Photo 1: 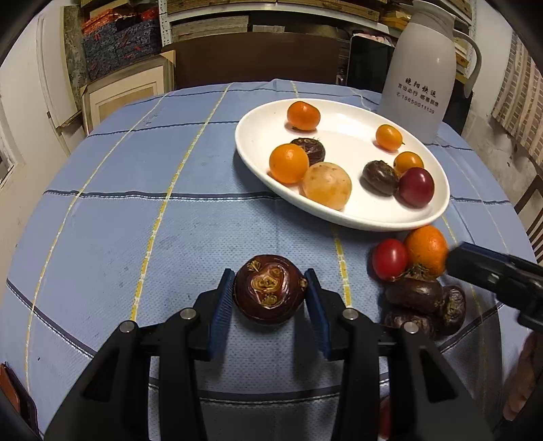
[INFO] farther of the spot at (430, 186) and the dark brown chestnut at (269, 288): the spot at (430, 186)
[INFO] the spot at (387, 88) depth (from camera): 11.4 inches
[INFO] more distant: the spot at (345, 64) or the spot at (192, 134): the spot at (345, 64)
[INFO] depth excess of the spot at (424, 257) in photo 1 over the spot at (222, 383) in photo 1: 0.8 inches
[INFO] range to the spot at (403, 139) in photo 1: 9.7 inches
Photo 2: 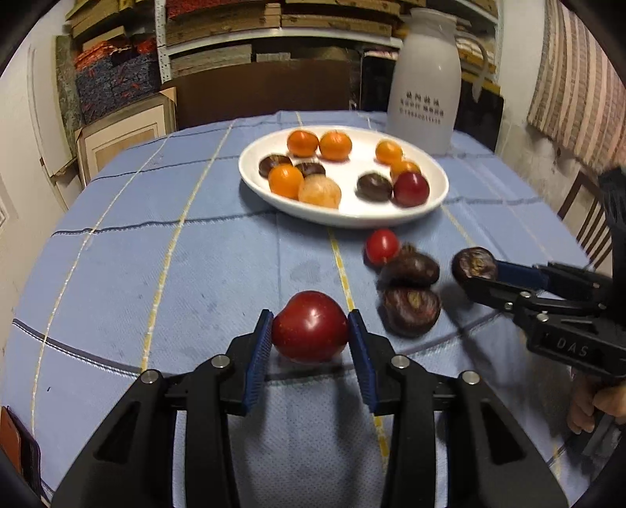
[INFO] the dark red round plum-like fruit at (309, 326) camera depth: 4.2 inches
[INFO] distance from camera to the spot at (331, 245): 8.5 inches
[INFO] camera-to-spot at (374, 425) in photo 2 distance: 4.5 inches
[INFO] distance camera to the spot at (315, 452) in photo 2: 4.1 inches
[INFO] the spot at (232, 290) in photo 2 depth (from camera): 7.1 inches
